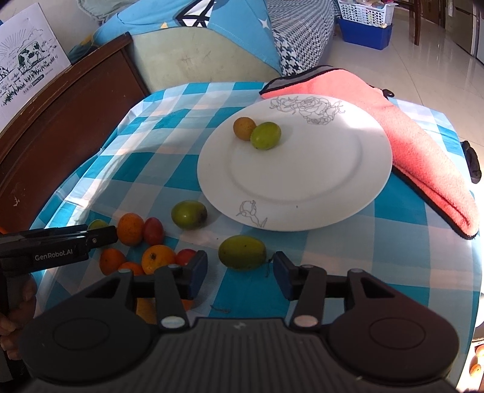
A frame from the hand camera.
1. Tell me how wide the green fruit at (241,253) is. [millimetres]
36 mm
2. Measure the green fruit at (241,253) to the white plate at (330,164), straight line. [millimetres]
122 mm
3. Please tell me the depth of the orange fruit at (158,255) as seen from the camera. [millimetres]
172 mm
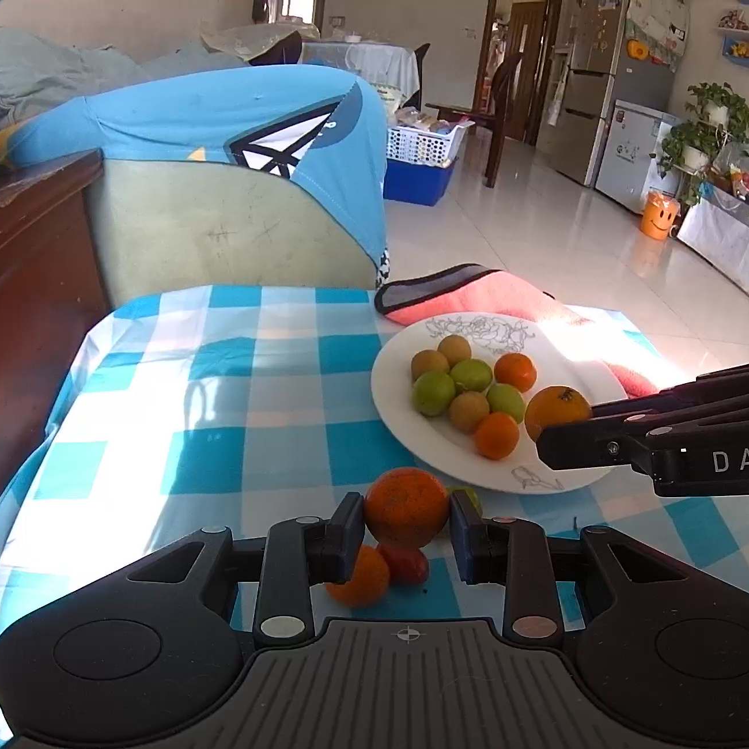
4. Measure the red fruit at (407,565) to the white plate at (432,441), straight line. [millimetres]
95 mm
5. Please tell me the depth of the green fruit at (432,391) as seen from the camera. [millimetres]
293 mm
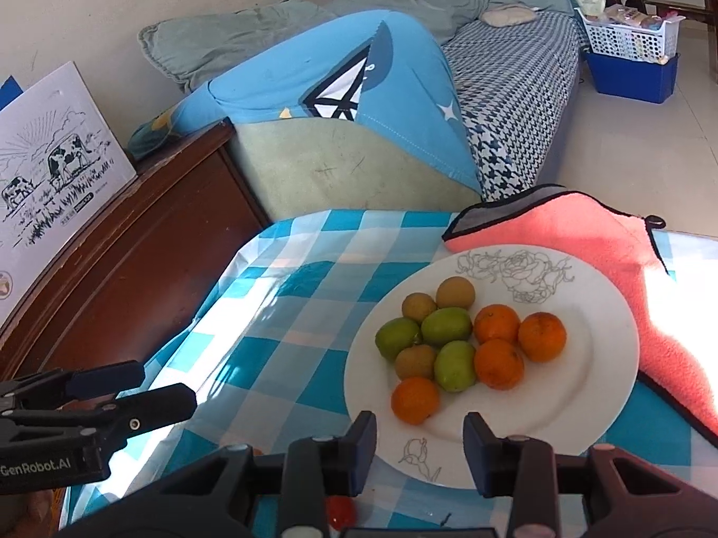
6. Measure the white plate at (568,401) to the red cherry tomato at (342,515), straight line. [millimetres]
150 mm
7. Please tell me the depth of the green fruit at (453,365) as seen from the camera. [millimetres]
243 mm
